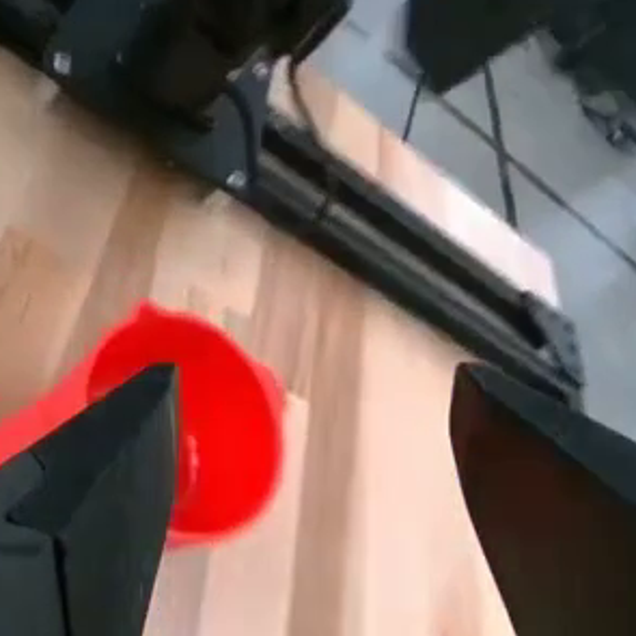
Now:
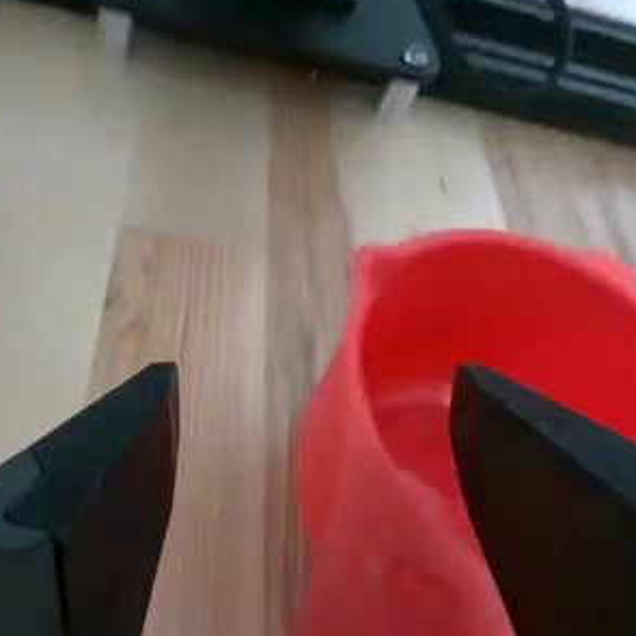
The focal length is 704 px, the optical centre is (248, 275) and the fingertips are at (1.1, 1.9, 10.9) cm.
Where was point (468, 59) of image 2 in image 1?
[272, 190]
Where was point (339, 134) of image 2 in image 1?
[171, 210]
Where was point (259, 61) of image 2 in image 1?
[136, 141]
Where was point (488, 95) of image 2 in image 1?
[278, 216]
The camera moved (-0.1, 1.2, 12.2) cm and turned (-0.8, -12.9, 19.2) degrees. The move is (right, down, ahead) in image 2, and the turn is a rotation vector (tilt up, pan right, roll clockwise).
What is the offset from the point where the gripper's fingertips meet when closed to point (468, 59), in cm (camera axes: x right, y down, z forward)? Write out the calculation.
In image 1: (272, 190)
Lens distortion: small
Corrected for the turn = (272, 190) rotated by (0.8, 12.9, -19.2) degrees = (399, 147)
Shift in y = 147 - 59 = 88 px
Pixels from centre = 147 - 275 = -128 px
Depth = (focal length · move down - pixels from centre · move ahead) / shift = (704 · 1.2 - (-128) · 12.2) / 88 = (844.8 - (-1561.6)) / 88 = 2406.4 / 88 = 27.3 cm
Right of the camera = (x - centre x) · depth / focal length = (468 - 248) · 27.3 / 704 = 8.5 cm
Down from the camera = (y - centre y) · depth / focal length = (59 - 275) · 27.3 / 704 = -8.4 cm
From the fingertips = (right, down, depth) - fingertips = (8.5, -8.4, 27.3) - (1.1, 1.9, 10.9) = (7.4, -10.3, 16.4) cm
Between the fingers? no
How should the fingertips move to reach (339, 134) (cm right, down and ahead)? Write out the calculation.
In image 1: (171, 210)
Lens distortion: small
Corrected for the turn = (171, 210) rotated by (0.8, 12.9, -19.2) degrees = (308, 203)
Shift in y = 203 - 134 = 69 px
Pixels from centre = 203 - 275 = -72 px
Depth = (focal length · move down - pixels from centre · move ahead) / shift = (704 · 1.2 - (-72) · 12.2) / 69 = (844.8 - (-878.4)) / 69 = 1723.2 / 69 = 25.0 cm
Right of the camera = (x - centre x) · depth / focal length = (339 - 248) · 25.0 / 704 = 3.2 cm
Down from the camera = (y - centre y) · depth / focal length = (134 - 275) · 25.0 / 704 = -5.0 cm
From the fingertips = (right, down, depth) - fingertips = (3.2, -5.0, 25.0) - (1.1, 1.9, 10.9) = (2.1, -6.9, 14.1) cm
Between the fingers? no
